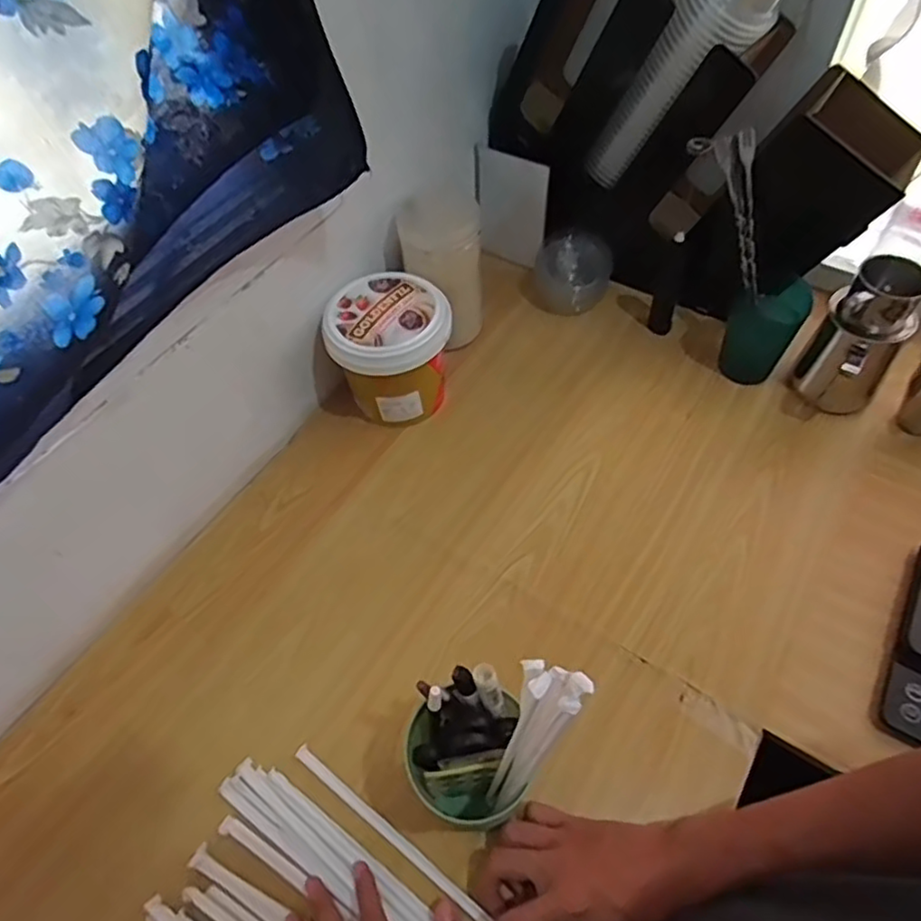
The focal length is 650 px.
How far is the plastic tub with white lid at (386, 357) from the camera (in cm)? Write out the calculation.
Opposite edges: (386, 271), (386, 425)
True span ~ 16.9 cm
Span in pixels = 425 - 271 = 154 px
Depth = focal length * true span / span in pixels = 650 * 16.9 / 154 = 71.3 cm
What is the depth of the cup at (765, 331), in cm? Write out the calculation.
Opposite edges: (800, 278), (732, 381)
True span ~ 13.9 cm
Span in pixels = sqrt((800 - 732)**2 + (381 - 278)**2) = 123 px
Depth = focal length * true span / span in pixels = 650 * 13.9 / 123 = 73.5 cm
